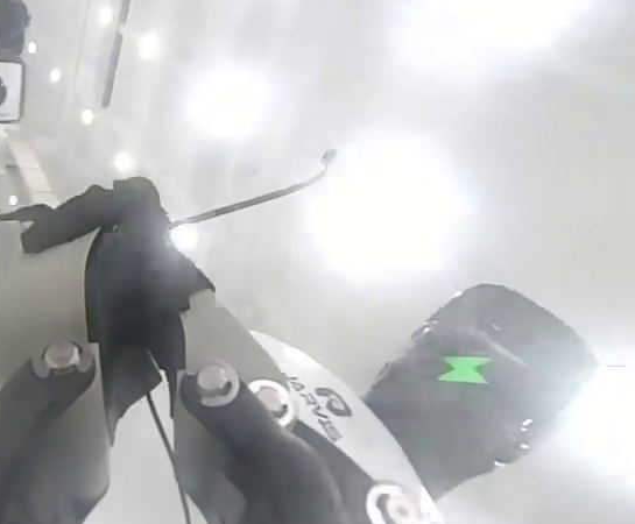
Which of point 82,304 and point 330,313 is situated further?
point 330,313

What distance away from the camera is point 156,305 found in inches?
4.35

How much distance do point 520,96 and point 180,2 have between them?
3.27 meters

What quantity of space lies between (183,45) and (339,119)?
75.63 inches

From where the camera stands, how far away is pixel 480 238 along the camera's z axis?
4296mm

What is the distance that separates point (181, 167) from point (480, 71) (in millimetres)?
2765

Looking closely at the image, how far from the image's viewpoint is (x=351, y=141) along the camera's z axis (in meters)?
4.58

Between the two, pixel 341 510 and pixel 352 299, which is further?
pixel 352 299

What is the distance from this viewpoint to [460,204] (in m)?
4.32

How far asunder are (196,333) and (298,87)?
191.46 inches

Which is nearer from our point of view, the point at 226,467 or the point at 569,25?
the point at 226,467

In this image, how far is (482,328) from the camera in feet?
2.19

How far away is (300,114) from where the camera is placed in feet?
15.49

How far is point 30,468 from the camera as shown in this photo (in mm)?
71

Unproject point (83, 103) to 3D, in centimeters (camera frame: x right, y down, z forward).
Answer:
(-293.5, -203.8, 597.5)

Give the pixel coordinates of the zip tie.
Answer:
[254, 200]

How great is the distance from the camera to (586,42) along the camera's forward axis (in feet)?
12.92

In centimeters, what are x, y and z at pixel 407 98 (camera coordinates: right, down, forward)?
(59.9, -126.8, 438.1)
